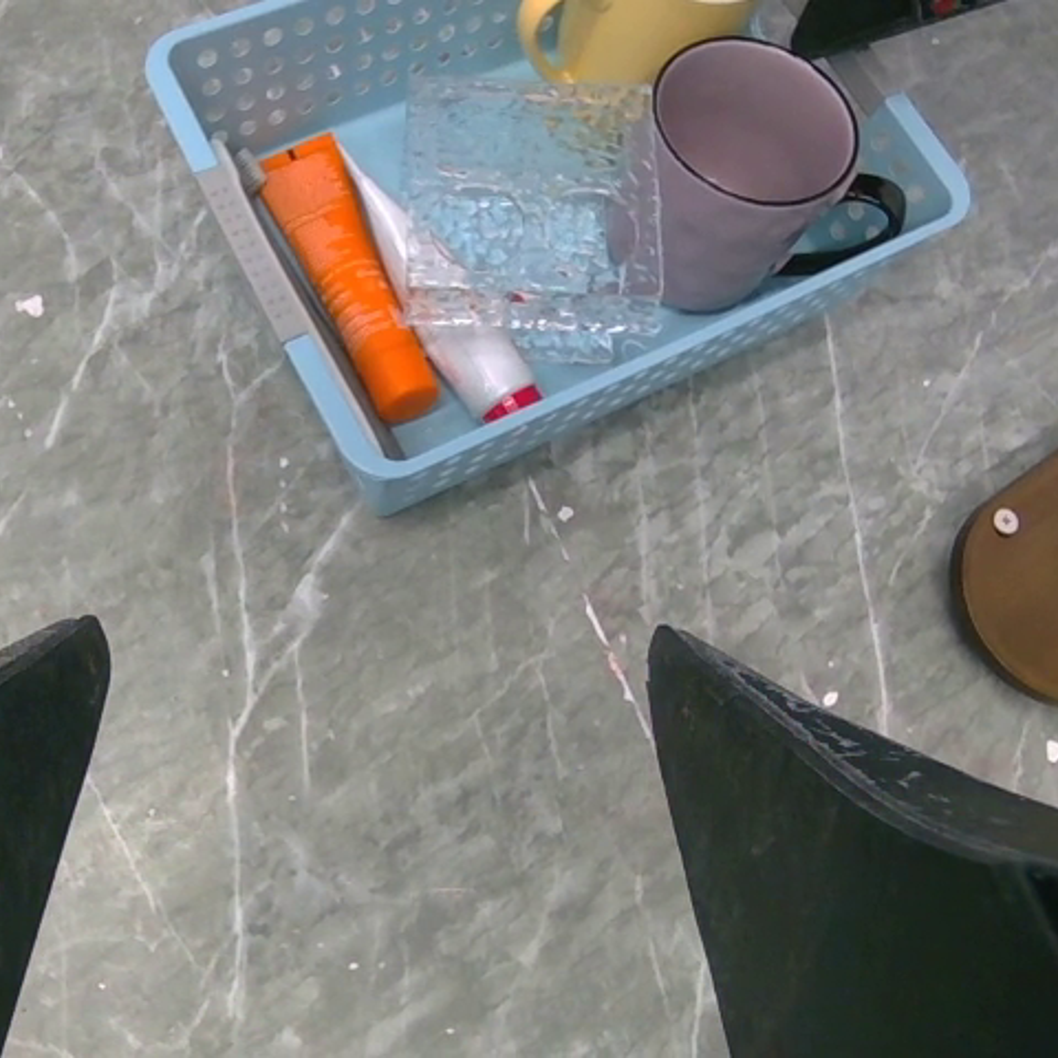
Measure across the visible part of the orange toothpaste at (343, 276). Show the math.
Actual size ≈ 13.9 cm
Opposite edges: (290, 150), (405, 420)
Apparent size = sqrt((405 - 290)^2 + (420 - 150)^2) = 293 px
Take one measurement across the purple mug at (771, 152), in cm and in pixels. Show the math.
Actual size ≈ 8.9 cm
Opposite edges: (660, 195), (855, 120)
Apparent size = sqrt((855 - 660)^2 + (195 - 120)^2) = 209 px
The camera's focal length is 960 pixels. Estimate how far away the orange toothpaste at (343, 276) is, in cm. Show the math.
Depth = focal length * actual size / apparent size = 960 * 13.9 / 293 = 45.5 cm
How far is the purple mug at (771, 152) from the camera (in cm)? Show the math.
Depth = focal length * actual size / apparent size = 960 * 8.9 / 209 = 40.9 cm
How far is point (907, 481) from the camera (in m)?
0.454
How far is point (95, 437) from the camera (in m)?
0.416
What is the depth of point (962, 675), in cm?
43.0
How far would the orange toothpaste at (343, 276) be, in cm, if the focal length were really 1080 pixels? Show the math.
Depth = focal length * actual size / apparent size = 1080 * 13.9 / 293 = 51.2 cm
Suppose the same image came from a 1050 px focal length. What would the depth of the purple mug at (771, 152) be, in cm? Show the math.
Depth = focal length * actual size / apparent size = 1050 * 8.9 / 209 = 44.7 cm
